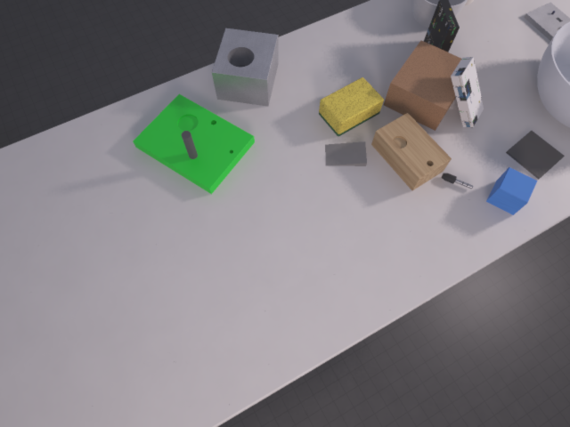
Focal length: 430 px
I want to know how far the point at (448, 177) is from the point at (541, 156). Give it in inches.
7
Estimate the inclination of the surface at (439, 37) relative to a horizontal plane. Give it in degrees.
90
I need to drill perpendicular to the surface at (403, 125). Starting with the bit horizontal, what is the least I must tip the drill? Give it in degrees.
90
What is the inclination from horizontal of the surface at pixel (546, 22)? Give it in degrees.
0
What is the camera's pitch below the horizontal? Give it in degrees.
65
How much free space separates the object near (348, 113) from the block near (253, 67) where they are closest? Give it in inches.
4
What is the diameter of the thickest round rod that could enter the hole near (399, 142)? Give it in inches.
1
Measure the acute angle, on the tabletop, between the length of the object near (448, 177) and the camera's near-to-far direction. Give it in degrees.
64
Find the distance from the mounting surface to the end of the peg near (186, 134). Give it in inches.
2
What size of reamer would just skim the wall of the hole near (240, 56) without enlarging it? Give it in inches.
2
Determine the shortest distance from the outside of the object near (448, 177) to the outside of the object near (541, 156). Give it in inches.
4
